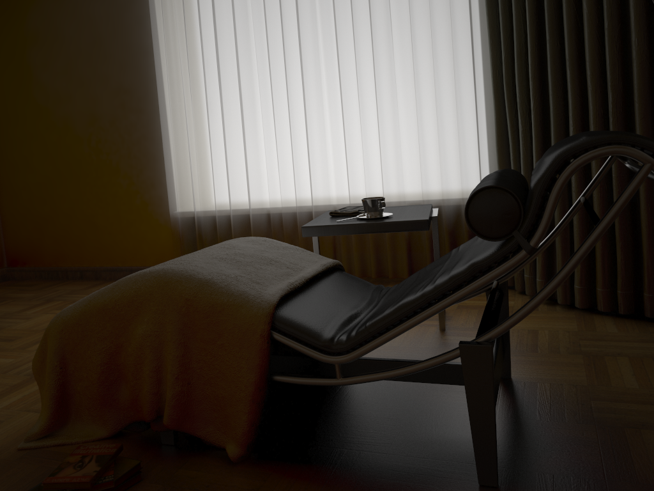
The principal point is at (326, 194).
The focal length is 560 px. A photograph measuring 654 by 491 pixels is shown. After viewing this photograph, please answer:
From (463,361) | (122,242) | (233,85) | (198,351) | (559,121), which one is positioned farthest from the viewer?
(122,242)

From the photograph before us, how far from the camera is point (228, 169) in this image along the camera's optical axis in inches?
140

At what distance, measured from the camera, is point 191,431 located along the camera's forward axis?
1563 millimetres

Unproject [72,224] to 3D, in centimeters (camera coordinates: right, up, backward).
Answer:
(-190, -22, -422)

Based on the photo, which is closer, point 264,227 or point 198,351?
point 198,351

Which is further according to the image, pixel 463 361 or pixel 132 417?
pixel 132 417

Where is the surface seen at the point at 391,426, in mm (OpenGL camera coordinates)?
(188, -670, -1635)

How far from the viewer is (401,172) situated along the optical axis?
125 inches

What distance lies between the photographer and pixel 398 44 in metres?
3.15

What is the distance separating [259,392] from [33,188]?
140 inches

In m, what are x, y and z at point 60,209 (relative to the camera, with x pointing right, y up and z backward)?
(-2.01, -0.11, -4.24)

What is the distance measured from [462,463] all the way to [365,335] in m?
0.40

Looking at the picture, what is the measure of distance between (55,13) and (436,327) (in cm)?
347

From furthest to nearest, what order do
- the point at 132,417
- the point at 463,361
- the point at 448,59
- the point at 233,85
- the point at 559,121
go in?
the point at 233,85, the point at 448,59, the point at 559,121, the point at 132,417, the point at 463,361

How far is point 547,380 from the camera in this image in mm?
1849

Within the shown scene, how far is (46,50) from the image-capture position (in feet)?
13.5

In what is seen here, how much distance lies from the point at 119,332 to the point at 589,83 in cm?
204

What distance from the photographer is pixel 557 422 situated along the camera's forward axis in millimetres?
1576

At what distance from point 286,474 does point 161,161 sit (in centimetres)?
281

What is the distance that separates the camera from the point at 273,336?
4.93 feet

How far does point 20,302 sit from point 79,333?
230 cm

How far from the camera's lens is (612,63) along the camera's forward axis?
226cm

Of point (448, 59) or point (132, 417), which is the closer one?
point (132, 417)
